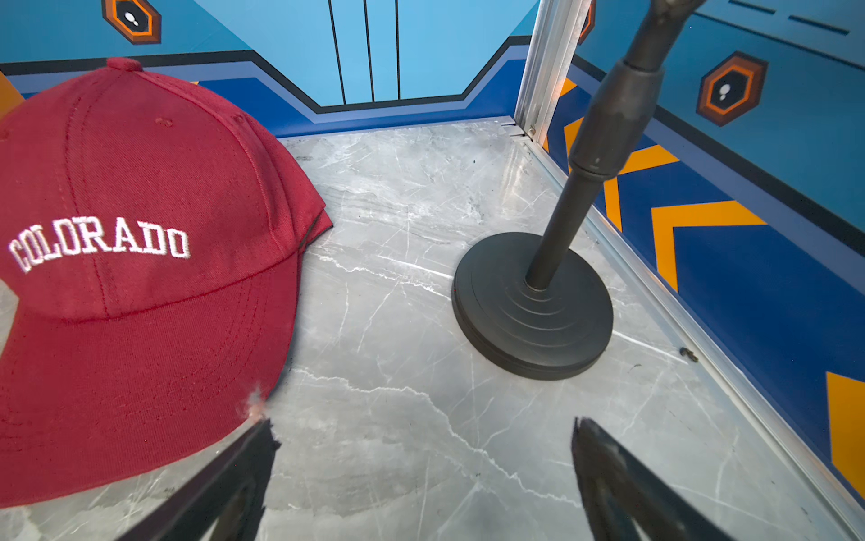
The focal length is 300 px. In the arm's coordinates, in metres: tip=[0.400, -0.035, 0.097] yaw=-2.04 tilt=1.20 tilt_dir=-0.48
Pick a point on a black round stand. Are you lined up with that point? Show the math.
Black round stand: at (542, 333)
Spot straight below the gripper: (419, 485)
Error right in the image ≈ 0.079 m
Error up in the image ≈ 0.077 m
Image right, in the arm's axes = (cos(yaw), sin(yaw)) = (cos(-2.04), sin(-2.04)) = (-0.452, -0.892)
Image up, in the arm's axes = (-sin(yaw), cos(yaw)) = (0.892, -0.452)
Move = error right × image right + error up × image up = 0.079 × (-0.452, -0.892) + 0.077 × (0.892, -0.452) = (0.033, -0.105) m
Goal = tip + move = (0.400, -0.035) + (0.033, -0.105) = (0.433, -0.140) m
Length of the move = √(0.033² + (-0.105)²) = 0.110 m
Lined up (within 0.02 m)? 0.110 ≥ 0.02, so no
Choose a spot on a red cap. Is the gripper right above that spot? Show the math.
Red cap: at (163, 215)
Spot straight below the gripper: (419, 485)
Error right in the image ≈ -0.143 m
Error up in the image ≈ 0.103 m
Image right, in the arm's axes = (cos(yaw), sin(yaw)) = (cos(-2.04), sin(-2.04)) = (-0.452, -0.892)
Image up, in the arm's axes = (-sin(yaw), cos(yaw)) = (0.892, -0.452)
Move = error right × image right + error up × image up = -0.143 × (-0.452, -0.892) + 0.103 × (0.892, -0.452) = (0.157, 0.081) m
Goal = tip + move = (0.400, -0.035) + (0.157, 0.081) = (0.557, 0.046) m
Length of the move = √(0.157² + 0.081²) = 0.177 m
Lined up (within 0.02 m)? 0.177 ≥ 0.02, so no
